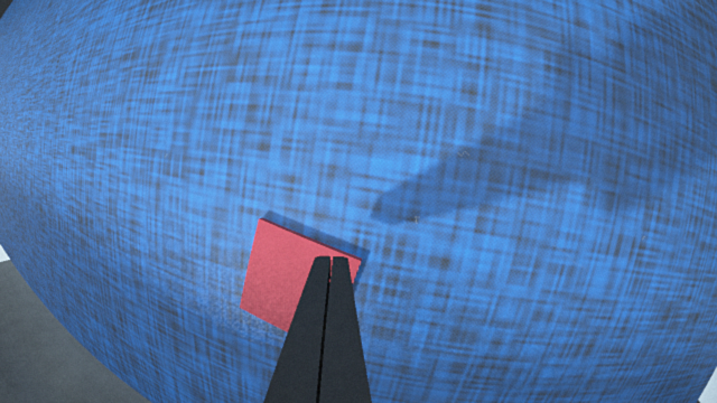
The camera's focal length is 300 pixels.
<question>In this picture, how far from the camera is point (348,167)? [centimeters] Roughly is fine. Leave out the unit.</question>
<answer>15</answer>
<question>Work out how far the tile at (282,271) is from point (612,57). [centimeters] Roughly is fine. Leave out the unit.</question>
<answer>22</answer>
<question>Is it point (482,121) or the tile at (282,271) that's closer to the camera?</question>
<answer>point (482,121)</answer>
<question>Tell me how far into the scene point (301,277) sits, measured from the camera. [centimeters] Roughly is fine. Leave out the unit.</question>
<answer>16</answer>
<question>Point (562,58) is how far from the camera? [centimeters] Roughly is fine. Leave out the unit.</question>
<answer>12</answer>
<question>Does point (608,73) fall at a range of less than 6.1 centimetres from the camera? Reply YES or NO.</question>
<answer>NO</answer>
